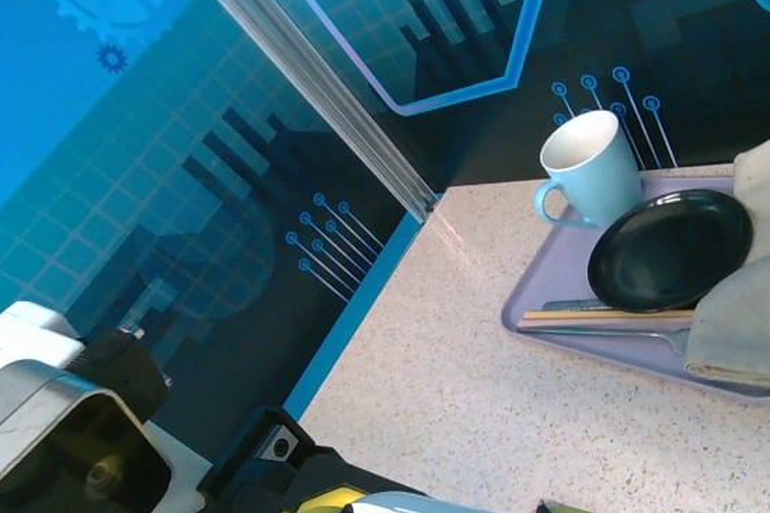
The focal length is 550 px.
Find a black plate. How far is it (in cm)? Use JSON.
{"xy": [683, 240], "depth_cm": 51.4}
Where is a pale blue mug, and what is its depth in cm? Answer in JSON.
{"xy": [588, 161], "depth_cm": 52.2}
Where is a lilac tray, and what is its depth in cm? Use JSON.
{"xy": [556, 274], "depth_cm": 60.7}
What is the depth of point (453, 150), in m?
0.79
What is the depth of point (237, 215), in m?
0.74
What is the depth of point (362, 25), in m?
0.67
